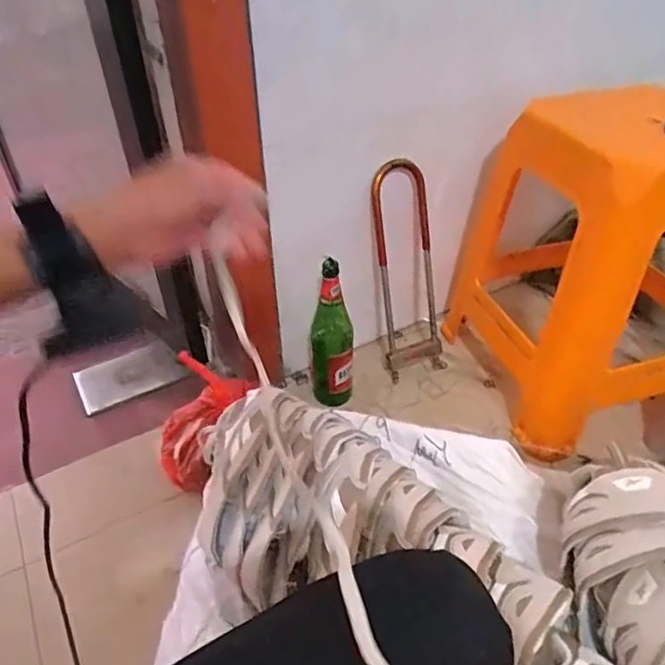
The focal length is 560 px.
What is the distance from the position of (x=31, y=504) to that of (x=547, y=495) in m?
0.706

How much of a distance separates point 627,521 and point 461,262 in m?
0.593

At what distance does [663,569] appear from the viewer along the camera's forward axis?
1.934 feet

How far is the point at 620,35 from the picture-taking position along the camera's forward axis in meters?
0.985

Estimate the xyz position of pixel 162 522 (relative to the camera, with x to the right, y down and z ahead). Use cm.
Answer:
(-25.0, 27.9, 81.6)

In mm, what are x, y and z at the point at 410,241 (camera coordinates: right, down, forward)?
(149, -173, 1057)

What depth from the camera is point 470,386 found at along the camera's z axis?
3.195ft

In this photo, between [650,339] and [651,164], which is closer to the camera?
[651,164]

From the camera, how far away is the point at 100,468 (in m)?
0.837

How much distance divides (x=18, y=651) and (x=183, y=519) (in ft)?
0.837

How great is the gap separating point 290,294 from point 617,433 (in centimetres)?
67.2

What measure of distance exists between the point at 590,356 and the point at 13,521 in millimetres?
838

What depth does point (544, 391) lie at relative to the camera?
84.3cm

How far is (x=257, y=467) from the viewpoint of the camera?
2.069 feet

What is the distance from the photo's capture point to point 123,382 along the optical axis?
3.216 ft

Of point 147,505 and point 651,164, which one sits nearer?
point 651,164

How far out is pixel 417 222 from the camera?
103.3 centimetres

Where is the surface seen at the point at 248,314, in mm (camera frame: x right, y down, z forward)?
(-141, -31, 939)

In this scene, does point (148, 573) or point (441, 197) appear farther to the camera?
point (441, 197)

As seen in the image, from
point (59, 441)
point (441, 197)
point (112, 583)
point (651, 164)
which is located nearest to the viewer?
point (651, 164)

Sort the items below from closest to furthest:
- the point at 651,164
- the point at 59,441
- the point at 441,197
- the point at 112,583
the point at 651,164
the point at 112,583
the point at 59,441
the point at 441,197

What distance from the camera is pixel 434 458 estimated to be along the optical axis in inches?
29.25

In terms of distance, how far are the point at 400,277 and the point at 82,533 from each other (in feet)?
2.315
